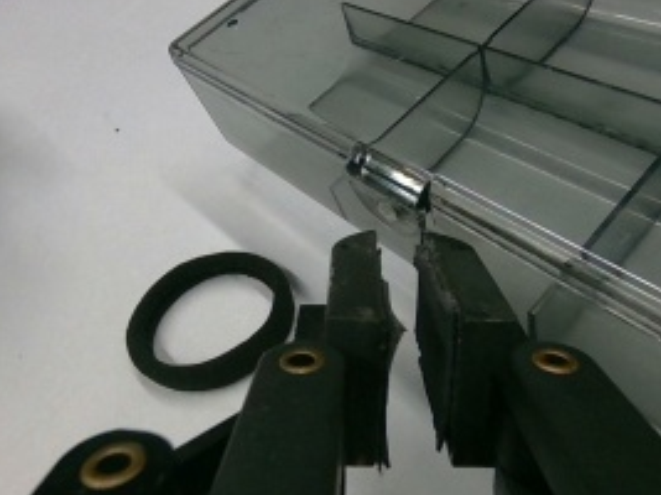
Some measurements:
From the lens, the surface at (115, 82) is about 259 millimetres away.
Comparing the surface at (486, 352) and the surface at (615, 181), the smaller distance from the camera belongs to the surface at (486, 352).
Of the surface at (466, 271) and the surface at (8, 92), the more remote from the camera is the surface at (8, 92).
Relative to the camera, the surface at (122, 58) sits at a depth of 271 millimetres.
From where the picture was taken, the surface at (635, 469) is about 48 millimetres away.
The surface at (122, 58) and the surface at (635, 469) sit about 283 millimetres from each other.
